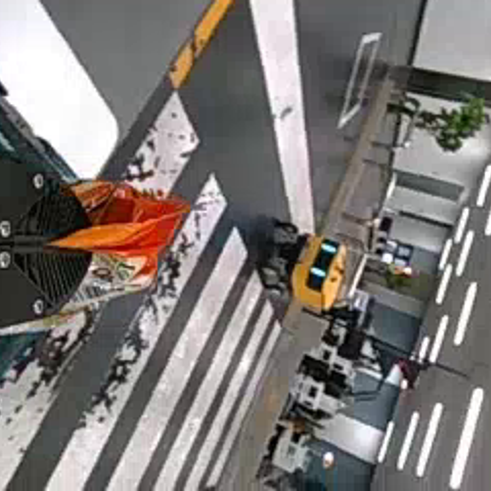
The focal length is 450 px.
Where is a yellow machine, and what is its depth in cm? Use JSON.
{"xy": [305, 264], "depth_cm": 428.4}
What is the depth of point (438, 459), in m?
6.589
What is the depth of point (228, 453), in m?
5.787
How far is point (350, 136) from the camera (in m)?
6.555
